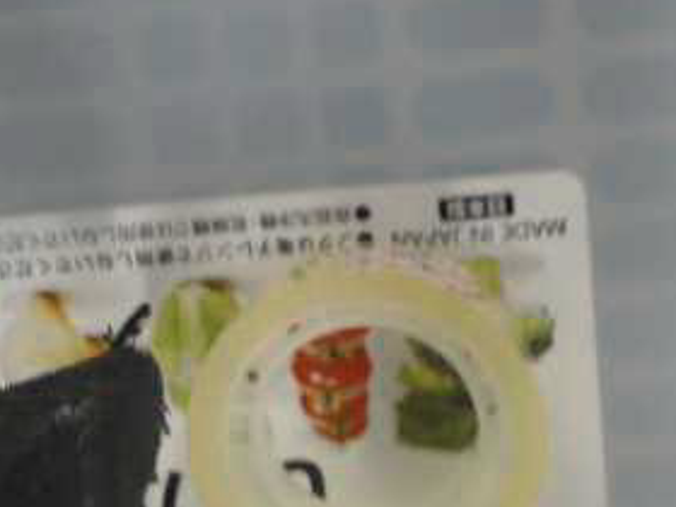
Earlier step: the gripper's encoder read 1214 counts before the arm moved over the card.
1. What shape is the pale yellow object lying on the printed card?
Ring
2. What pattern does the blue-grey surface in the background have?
A grid of pale lines
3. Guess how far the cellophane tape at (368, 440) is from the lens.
Approx. 190 mm
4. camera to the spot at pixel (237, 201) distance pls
Approx. 187 mm
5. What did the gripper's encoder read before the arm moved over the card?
1214 counts
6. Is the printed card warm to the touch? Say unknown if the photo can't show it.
Unknown
